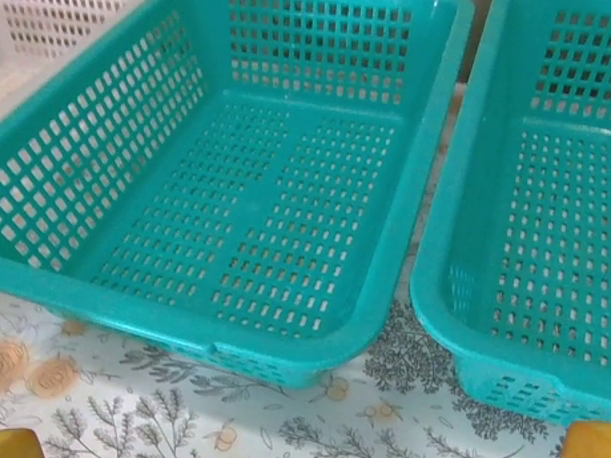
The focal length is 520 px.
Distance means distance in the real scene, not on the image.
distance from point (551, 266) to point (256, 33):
0.324 meters
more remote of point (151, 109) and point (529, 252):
Point (151, 109)
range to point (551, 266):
0.354 meters
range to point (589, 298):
0.338 meters
